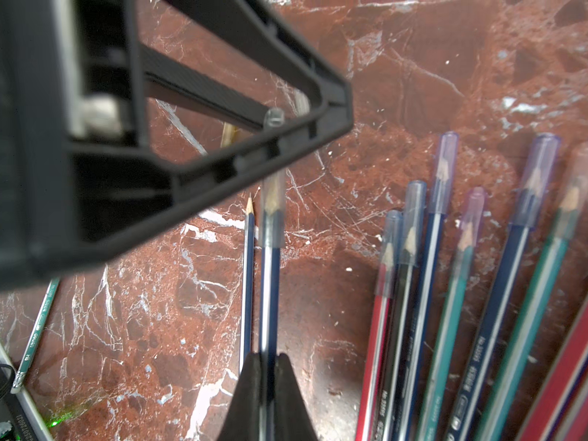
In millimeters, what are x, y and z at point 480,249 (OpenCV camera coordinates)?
(97, 15, 144)

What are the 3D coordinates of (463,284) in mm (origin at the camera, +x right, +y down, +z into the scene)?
(85, 30, 136)

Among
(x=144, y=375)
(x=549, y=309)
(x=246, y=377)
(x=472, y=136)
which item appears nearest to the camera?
(x=246, y=377)

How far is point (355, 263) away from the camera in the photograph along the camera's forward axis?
15.9cm

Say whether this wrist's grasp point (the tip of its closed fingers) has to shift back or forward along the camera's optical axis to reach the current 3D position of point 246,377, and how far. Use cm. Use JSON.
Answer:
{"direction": "back", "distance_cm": 1.7}

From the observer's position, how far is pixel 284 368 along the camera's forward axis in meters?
0.083

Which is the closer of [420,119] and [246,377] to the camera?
[246,377]

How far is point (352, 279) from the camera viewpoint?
0.515 ft

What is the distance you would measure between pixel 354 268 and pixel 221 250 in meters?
0.098

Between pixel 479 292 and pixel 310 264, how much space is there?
8.8 cm

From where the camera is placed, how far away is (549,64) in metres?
0.157

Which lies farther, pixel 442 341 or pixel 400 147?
pixel 400 147

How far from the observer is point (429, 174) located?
160 millimetres

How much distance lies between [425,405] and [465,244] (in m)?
0.078

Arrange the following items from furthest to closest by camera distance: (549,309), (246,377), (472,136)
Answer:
(472,136) → (549,309) → (246,377)

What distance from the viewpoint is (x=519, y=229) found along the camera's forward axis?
0.135 meters

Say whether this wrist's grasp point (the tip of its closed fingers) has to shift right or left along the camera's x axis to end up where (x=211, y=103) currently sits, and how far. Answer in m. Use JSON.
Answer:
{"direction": "left", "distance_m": 0.020}

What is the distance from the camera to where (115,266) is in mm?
212

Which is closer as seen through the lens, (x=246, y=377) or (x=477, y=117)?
(x=246, y=377)

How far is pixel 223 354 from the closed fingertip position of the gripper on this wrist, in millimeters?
90

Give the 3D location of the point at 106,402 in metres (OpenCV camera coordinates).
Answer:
(-0.153, 0.139, 0.183)

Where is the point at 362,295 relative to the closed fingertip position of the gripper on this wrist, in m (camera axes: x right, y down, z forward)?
(0.051, -0.010, 0.059)

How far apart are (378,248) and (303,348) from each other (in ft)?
0.240

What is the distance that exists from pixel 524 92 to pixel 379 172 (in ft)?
0.277

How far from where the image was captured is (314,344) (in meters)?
0.154

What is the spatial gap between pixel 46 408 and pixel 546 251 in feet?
1.241

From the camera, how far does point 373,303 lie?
0.495ft
